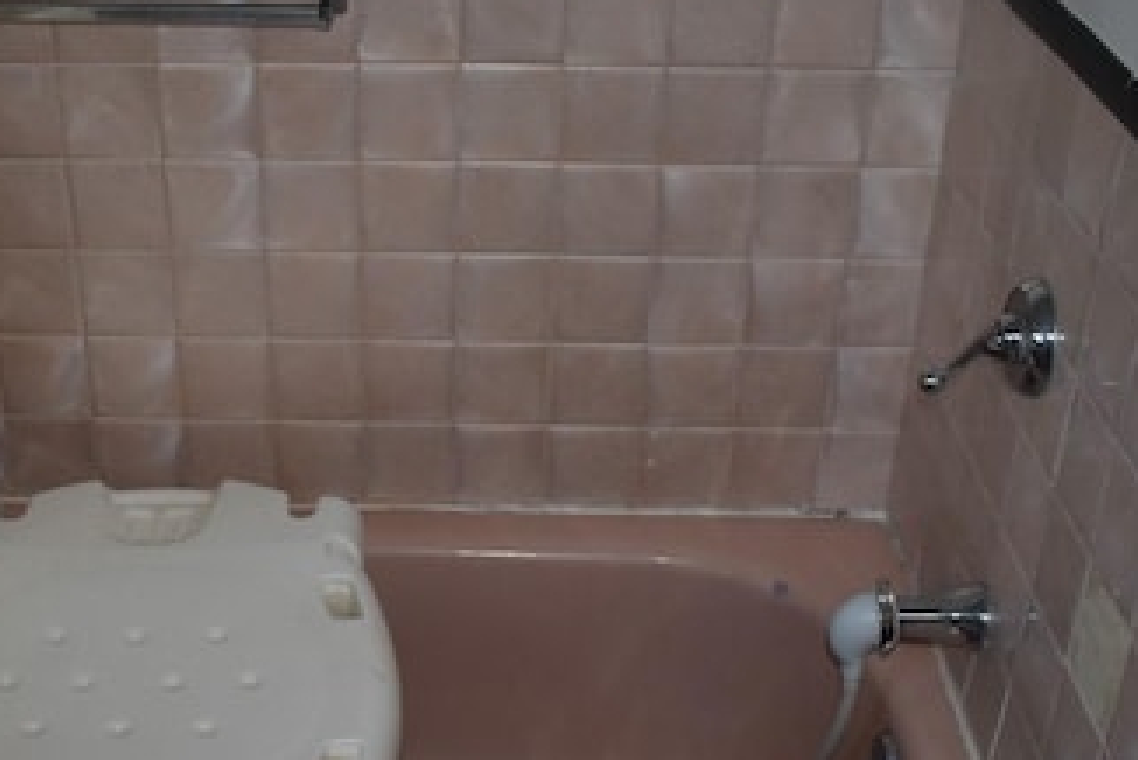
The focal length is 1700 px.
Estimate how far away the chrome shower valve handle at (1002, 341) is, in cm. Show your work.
Endpoints: (925, 394), (1046, 281)
Actual span ≈ 13.0 cm
Apparent span = √((1046 - 925)² + (394 - 281)²) = 166 px
Distance from the camera = focal length · actual span / apparent span = 1700 · 13.0 / 166 = 133.1 cm
